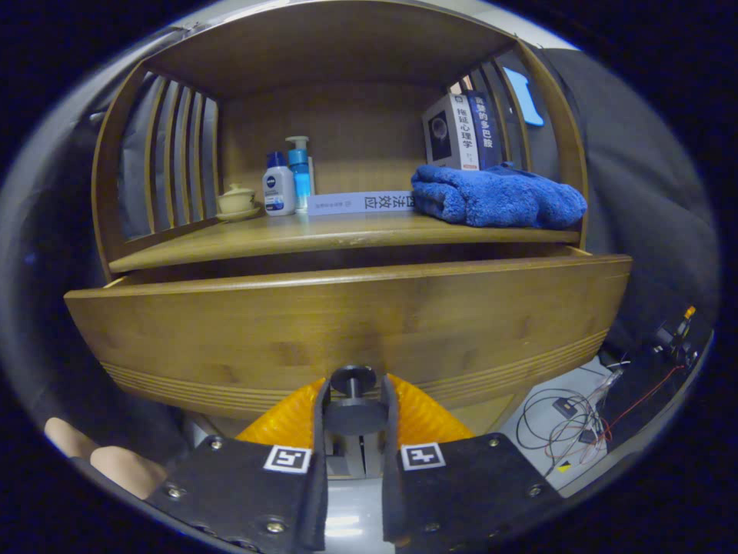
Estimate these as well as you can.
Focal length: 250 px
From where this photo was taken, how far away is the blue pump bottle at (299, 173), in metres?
It's about 0.422 metres away.

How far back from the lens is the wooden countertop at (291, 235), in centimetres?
Around 20.8 centimetres.

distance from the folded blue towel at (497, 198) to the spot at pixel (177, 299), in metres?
Straight line: 0.258 metres.

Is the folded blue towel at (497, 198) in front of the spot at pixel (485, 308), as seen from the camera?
no

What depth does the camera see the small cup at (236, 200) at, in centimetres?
40.2 centimetres.

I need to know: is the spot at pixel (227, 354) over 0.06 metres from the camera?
yes

